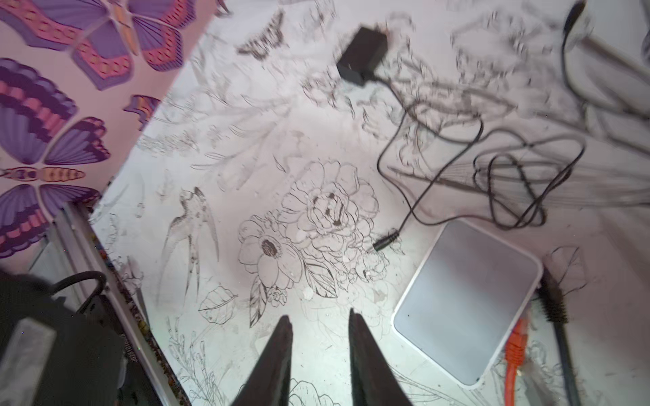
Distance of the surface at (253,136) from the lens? 0.309 m
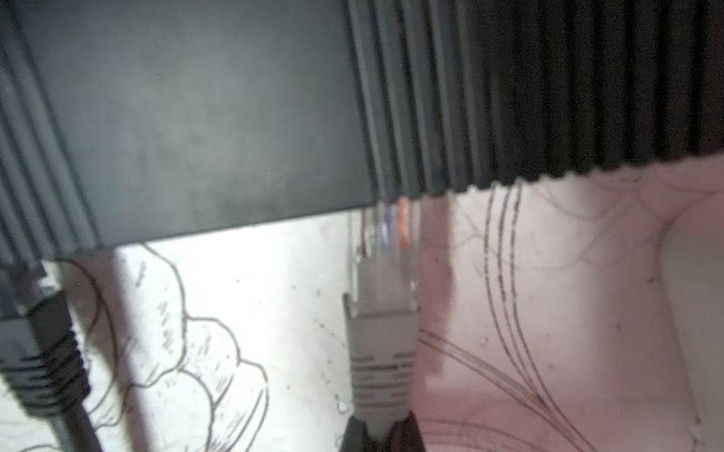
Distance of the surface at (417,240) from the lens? 0.082 m
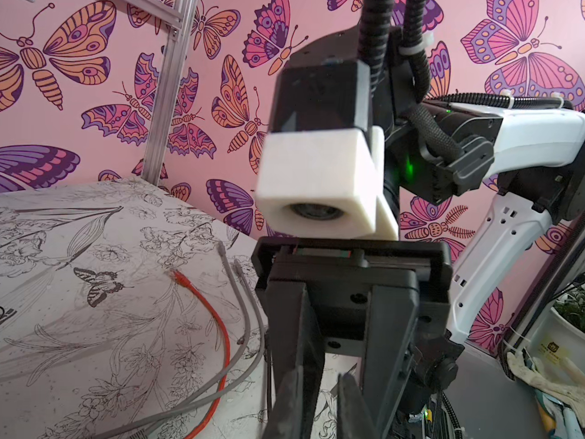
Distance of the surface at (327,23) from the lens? 0.682 m
